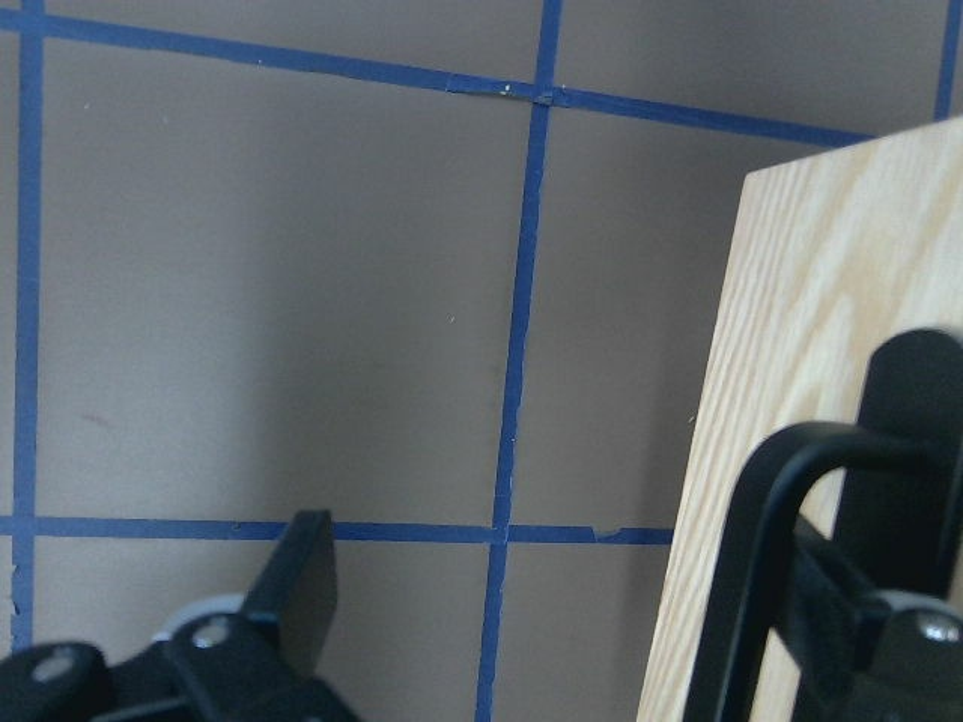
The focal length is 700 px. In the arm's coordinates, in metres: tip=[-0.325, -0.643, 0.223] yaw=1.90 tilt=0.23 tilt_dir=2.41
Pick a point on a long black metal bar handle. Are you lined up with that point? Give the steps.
Long black metal bar handle: at (750, 579)
Going straight down, the gripper lands at: (442, 393)
Error right in the image ≈ 0.031 m
Error up in the image ≈ -0.001 m
Image right, in the arm's axes = (cos(yaw), sin(yaw)) = (cos(1.90), sin(1.90)) = (-0.323, 0.946)
Image up, in the arm's axes = (-sin(yaw), cos(yaw)) = (-0.946, -0.323)
Move = error right * image right + error up * image up = 0.031 * (-0.323, 0.946) + (-0.001) * (-0.946, -0.323) = (-0.009, 0.030) m
New position = tip + move = (-0.325, -0.643) + (-0.009, 0.030) = (-0.334, -0.613) m
Length of the move = sqrt((-0.009)^2 + 0.030^2) = 0.031 m
Lined up (within 0.02 m)? 0.031 >= 0.02, so no
